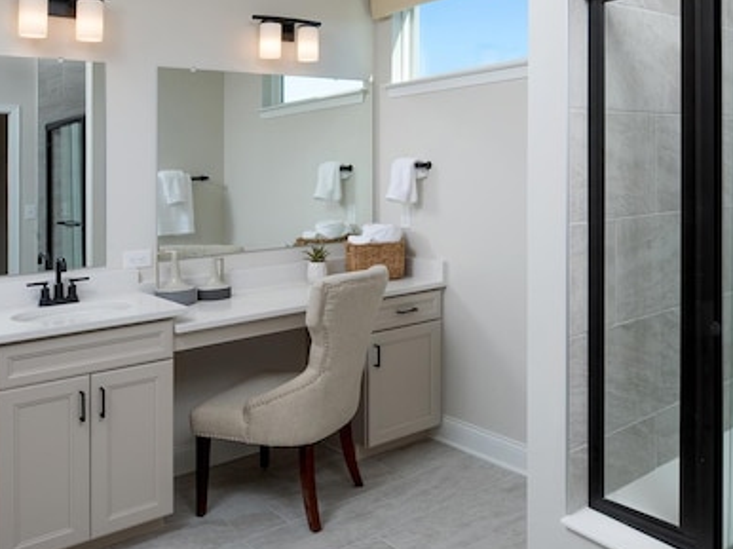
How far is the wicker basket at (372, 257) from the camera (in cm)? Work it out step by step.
Opposite edges: (345, 260), (407, 259)
True span ≈ 32.4 cm
Span in pixels = √((407 − 345)² + (260 − 259)²) = 62 px
Focal length ≈ 700 px
Distance = focal length × true span / span in pixels = 700 × 32.4 / 62 = 365.8 cm
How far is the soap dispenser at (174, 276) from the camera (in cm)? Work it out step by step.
Opposite edges: (176, 251), (158, 296)
True span ≈ 22.1 cm
Span in pixels = √((176 − 158)² + (296 − 251)²) = 48 px
Distance = focal length × true span / span in pixels = 700 × 22.1 / 48 = 322.3 cm
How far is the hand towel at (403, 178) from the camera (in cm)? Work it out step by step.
Opposite edges: (402, 157), (402, 204)
True span ≈ 24.9 cm
Span in pixels = 204 − 157 = 47 px
Distance = focal length × true span / span in pixels = 700 × 24.9 / 47 = 370.9 cm
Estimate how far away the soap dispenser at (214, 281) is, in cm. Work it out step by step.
Opposite edges: (217, 257), (216, 300)
True span ≈ 20.6 cm
Span in pixels = √((217 − 216)² + (300 − 257)²) = 43 px
Distance = focal length × true span / span in pixels = 700 × 20.6 / 43 = 335.3 cm
